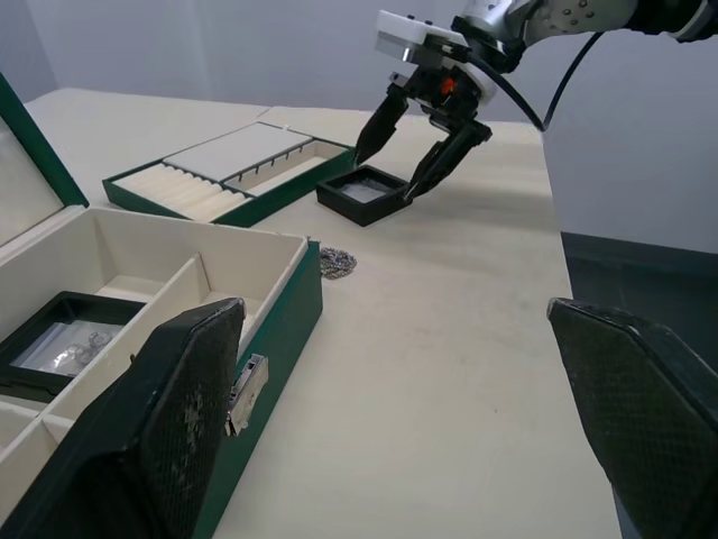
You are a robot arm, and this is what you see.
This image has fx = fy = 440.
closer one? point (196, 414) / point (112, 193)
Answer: Closer: point (196, 414)
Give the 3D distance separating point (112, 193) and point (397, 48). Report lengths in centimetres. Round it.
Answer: About 30 centimeters, straight-line.
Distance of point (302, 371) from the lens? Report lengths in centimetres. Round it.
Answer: The camera is 26 centimeters from point (302, 371).
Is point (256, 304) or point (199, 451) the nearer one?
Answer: Point (199, 451) is the nearer one.
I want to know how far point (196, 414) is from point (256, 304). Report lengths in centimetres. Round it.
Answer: About 23 centimeters.
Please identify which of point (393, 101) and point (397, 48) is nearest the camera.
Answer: point (397, 48)
